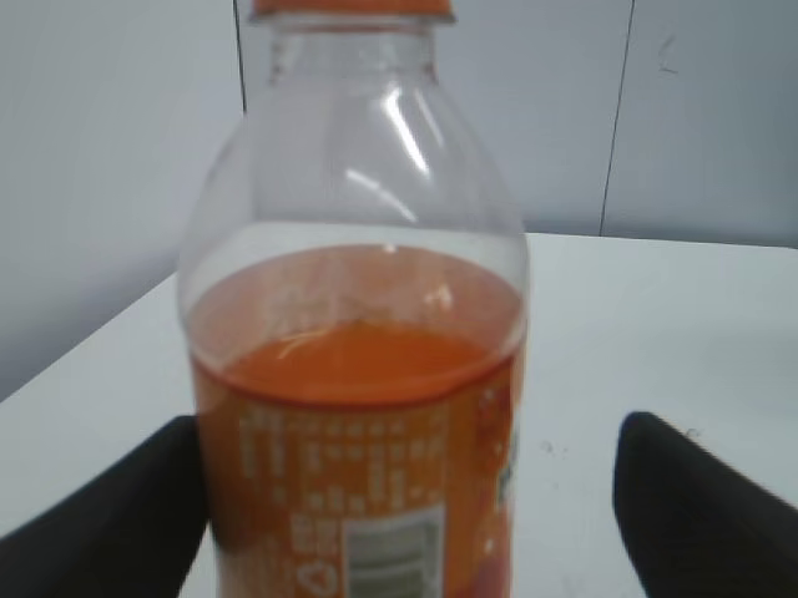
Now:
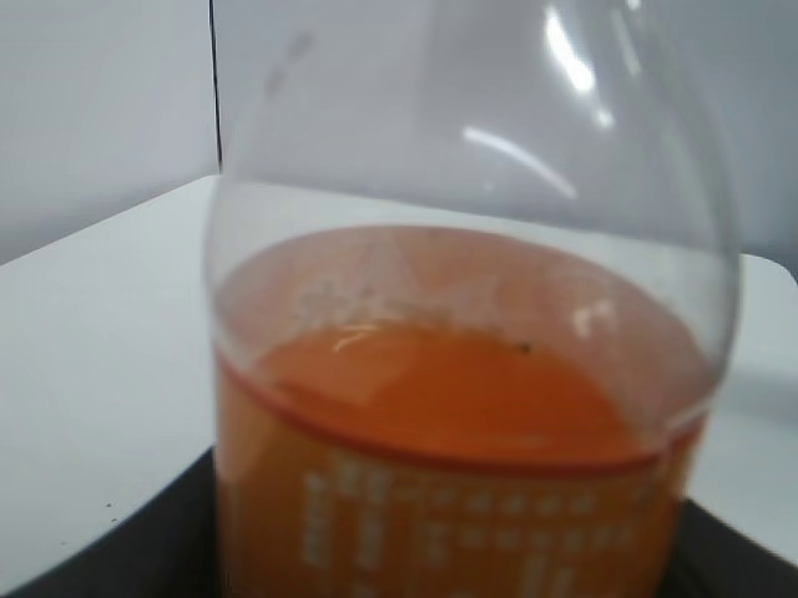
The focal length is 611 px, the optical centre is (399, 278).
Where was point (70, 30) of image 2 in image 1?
[135, 87]
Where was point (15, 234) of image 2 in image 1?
[102, 295]
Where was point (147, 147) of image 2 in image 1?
[203, 195]
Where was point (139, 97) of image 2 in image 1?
[193, 147]
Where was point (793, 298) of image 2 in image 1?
out of view
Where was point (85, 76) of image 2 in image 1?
[149, 131]
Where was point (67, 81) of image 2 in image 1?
[135, 138]
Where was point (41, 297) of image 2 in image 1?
[163, 356]
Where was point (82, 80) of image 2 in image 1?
[148, 135]
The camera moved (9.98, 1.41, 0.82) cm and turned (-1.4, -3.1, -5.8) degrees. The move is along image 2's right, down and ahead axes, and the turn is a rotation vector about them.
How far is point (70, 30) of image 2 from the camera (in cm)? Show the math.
Same point in image 1: (135, 87)
Lens distortion: small
Corrected for the turn = (135, 87) rotated by (1.4, 3.1, 5.8) degrees = (192, 51)
Disparity in x = 192 − 70 = 122 px
Pixels from centre = 192 − 399 = -207 px
Depth = (focal length × move right − pixels from centre × move ahead) ÷ disparity = (611 × 9.98 − (-207) × 0.82) ÷ 122 = (6097.78 − (-169.74)) ÷ 122 = 6267.52 ÷ 122 = 51.4 cm
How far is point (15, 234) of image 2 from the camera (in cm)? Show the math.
Same point in image 1: (102, 295)
Lens distortion: small
Corrected for the turn = (102, 295) rotated by (1.4, 3.1, 5.8) degrees = (142, 252)
Disparity in x = 142 − 15 = 127 px
Pixels from centre = 142 − 399 = -257 px
Depth = (focal length × move right − pixels from centre × move ahead) ÷ disparity = (611 × 9.98 − (-257) × 0.82) ÷ 127 = (6097.78 − (-210.74)) ÷ 127 = 6308.52 ÷ 127 = 49.7 cm
